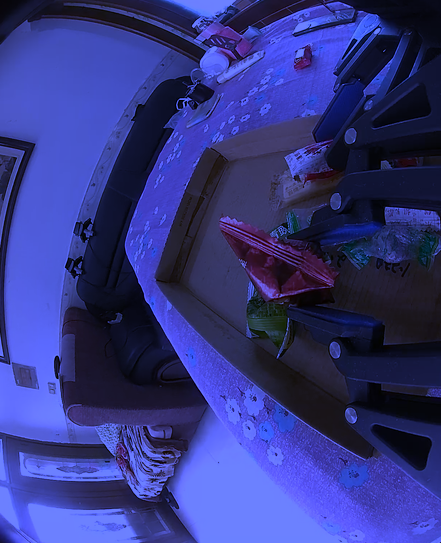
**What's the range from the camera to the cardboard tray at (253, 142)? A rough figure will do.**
22 cm.

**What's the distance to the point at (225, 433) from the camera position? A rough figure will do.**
112 cm.

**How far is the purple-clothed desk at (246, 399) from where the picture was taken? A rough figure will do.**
17 cm.

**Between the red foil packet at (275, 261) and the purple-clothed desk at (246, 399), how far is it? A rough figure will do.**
14 cm.

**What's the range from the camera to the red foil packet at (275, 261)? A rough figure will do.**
9 cm.

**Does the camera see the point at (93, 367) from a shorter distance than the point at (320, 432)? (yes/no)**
No.

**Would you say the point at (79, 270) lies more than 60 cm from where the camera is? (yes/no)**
Yes.

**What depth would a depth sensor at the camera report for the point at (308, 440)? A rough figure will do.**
12 cm.

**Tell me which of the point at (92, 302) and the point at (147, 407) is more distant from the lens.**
The point at (92, 302).

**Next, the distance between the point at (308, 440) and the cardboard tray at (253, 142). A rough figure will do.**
30 cm.

